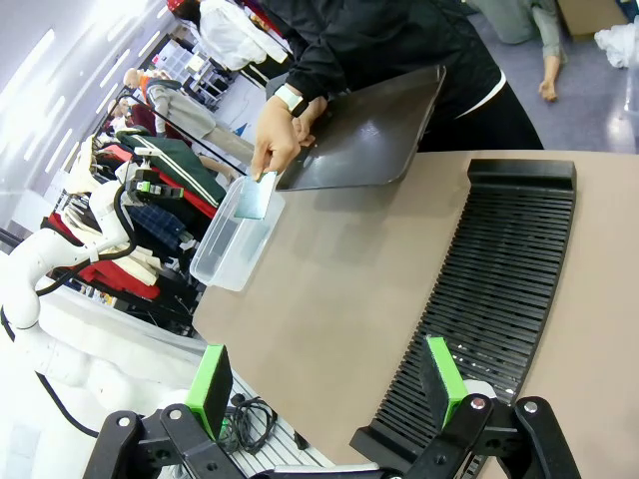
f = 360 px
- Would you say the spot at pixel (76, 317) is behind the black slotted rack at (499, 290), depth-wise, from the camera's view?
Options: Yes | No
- Yes
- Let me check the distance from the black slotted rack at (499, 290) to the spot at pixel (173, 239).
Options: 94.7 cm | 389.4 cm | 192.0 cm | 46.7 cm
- 192.0 cm
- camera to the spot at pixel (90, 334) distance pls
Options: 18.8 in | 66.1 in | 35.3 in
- 66.1 in
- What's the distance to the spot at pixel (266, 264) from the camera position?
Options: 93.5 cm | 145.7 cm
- 93.5 cm
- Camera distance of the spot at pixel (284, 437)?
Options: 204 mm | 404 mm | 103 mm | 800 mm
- 800 mm
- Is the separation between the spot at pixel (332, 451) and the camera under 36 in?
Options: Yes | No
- Yes
